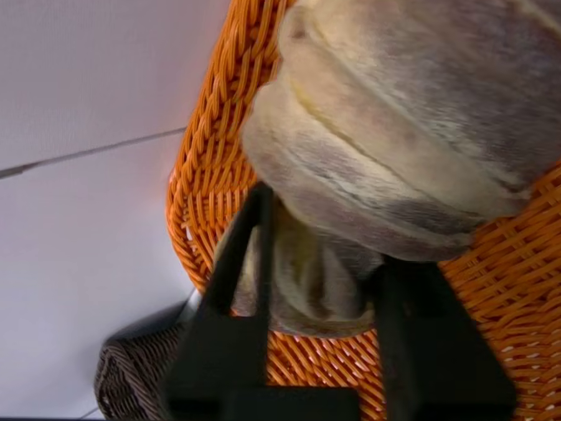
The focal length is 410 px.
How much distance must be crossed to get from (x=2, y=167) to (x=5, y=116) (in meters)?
0.026

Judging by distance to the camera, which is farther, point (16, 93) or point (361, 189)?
point (16, 93)

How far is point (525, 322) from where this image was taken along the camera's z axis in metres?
0.176

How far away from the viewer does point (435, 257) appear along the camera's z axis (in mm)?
81

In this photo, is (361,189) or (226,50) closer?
(361,189)

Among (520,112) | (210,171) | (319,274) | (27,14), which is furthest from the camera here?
(210,171)

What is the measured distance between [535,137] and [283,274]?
0.193 feet

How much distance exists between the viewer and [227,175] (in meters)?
0.231

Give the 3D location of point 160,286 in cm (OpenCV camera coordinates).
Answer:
(-11.8, 7.5, 39.7)

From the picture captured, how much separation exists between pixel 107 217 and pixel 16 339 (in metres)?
0.144

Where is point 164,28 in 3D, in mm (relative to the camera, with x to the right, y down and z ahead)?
(-43, -68, 150)

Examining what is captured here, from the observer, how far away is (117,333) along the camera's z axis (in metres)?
0.436

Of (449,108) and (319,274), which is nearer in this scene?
(449,108)

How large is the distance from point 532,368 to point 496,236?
5.5 cm

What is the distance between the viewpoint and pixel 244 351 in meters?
0.070

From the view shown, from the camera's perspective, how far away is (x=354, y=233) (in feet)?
0.265

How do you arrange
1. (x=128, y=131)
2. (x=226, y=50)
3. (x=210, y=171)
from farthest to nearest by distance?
(x=210, y=171) → (x=128, y=131) → (x=226, y=50)

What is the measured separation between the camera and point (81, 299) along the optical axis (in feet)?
1.002

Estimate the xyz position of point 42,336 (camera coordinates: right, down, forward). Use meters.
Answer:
(-0.189, 0.100, 0.319)

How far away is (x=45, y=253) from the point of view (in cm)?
22.3

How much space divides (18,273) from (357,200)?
220 millimetres

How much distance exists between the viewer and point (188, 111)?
195 millimetres
